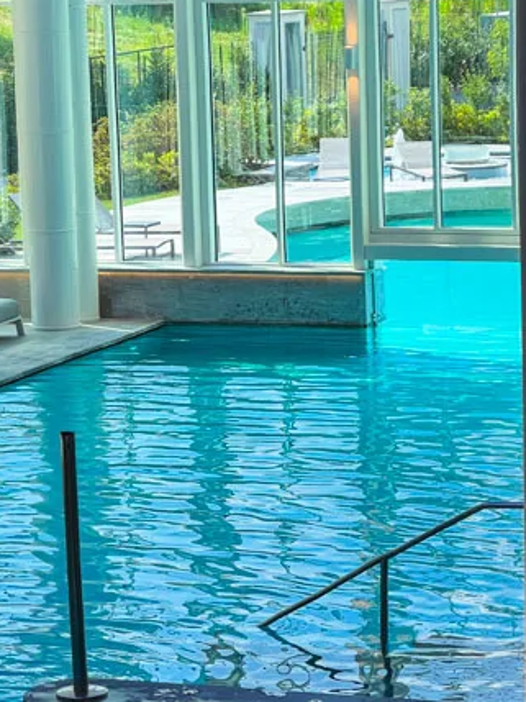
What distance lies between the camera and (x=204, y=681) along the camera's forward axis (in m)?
8.15

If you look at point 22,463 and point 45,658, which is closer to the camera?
point 45,658

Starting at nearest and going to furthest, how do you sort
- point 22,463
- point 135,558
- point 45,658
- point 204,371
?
point 45,658, point 135,558, point 22,463, point 204,371

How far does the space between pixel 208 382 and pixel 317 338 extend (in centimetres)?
243

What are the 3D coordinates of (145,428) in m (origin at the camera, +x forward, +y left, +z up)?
(13.70, 0.89, -0.59)

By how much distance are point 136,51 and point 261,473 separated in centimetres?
770

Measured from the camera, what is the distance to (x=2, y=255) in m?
19.6

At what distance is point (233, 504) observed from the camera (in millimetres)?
11371

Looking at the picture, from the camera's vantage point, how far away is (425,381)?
49.9 feet

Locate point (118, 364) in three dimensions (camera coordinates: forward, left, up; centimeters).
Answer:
(1643, 131, -13)

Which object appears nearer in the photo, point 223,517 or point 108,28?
point 223,517

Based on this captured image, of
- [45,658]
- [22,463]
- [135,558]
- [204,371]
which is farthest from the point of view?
[204,371]

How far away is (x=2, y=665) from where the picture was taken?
8.54 metres

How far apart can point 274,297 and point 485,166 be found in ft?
8.14

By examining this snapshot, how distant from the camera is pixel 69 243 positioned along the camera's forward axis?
17693mm

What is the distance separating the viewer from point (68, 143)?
1754cm

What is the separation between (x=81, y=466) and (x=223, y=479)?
1.16 metres

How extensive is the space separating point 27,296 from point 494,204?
4.97 m

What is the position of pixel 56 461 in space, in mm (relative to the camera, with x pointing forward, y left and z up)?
(12796, 1460, -782)

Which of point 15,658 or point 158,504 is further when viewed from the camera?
point 158,504

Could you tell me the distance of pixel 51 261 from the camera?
58.0 feet

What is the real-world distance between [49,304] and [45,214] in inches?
37.1

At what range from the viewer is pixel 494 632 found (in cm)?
874
